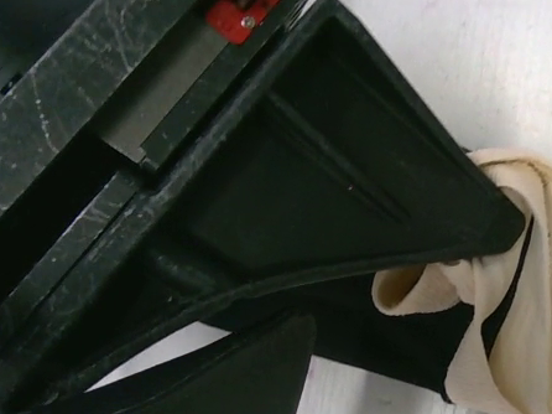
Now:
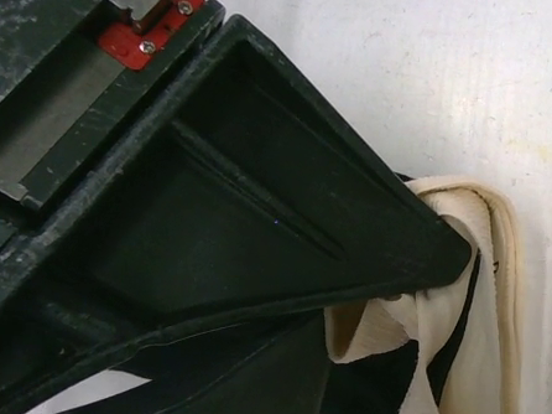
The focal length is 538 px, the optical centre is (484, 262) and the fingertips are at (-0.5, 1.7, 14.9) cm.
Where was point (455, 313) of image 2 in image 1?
[507, 280]
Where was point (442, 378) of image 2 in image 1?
[491, 340]
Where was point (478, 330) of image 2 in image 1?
[528, 297]
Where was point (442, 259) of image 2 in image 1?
[498, 229]
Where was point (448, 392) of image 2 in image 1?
[498, 354]
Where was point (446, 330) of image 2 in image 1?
[498, 295]
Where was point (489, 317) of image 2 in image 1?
[541, 286]
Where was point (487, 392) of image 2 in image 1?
[535, 355]
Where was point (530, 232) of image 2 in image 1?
out of view
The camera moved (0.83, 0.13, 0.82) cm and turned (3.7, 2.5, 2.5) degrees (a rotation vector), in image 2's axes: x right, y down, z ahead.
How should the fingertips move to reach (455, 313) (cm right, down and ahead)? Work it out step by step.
Match in image 1: (507, 280)
Lens distortion: small
Without the rotation = (507, 280) rotated by (-3.7, -2.5, -2.5) degrees = (485, 314)
Shift in x = 485 - 455 = 30 px
Pixels from centre = 485 - 484 = 1 px
Depth = (focal length · move right - pixels from centre · move ahead) / shift = (538 · 0.83 - 1 · 0.82) / 30 = (446.54 - 0.82) / 30 = 445.72 / 30 = 14.9 cm
Right of the camera = (x - centre x) · depth / focal length = (455 - 484) · 14.9 / 538 = -0.8 cm
Down from the camera = (y - centre y) · depth / focal length = (313 - 262) · 14.9 / 538 = 1.4 cm
Offset = (right, down, depth) - fingertips = (-0.8, 1.4, 14.9) - (-0.5, 1.7, 14.9) = (-0.3, -0.3, 0.0) cm
Would the fingertips close on that exact spot? yes
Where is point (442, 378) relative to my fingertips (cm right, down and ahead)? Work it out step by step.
Match in image 1: (491, 340)
Lens distortion: small
Without the rotation = (491, 340) rotated by (-3.7, -2.5, -2.5) degrees = (472, 376)
Shift in x = 472 - 442 = 30 px
Pixels from centre = 472 - 484 = -12 px
Depth = (focal length · move right - pixels from centre · move ahead) / shift = (538 · 0.83 - (-12) · 0.82) / 30 = (446.54 - (-9.84)) / 30 = 456.38 / 30 = 15.2 cm
Right of the camera = (x - centre x) · depth / focal length = (442 - 484) · 15.2 / 538 = -1.2 cm
Down from the camera = (y - centre y) · depth / focal length = (378 - 262) · 15.2 / 538 = 3.3 cm
Offset = (right, down, depth) - fingertips = (-1.2, 3.3, 15.2) - (-0.5, 1.7, 14.9) = (-0.7, 1.6, 0.3) cm
Would the fingertips close on that exact spot? maybe
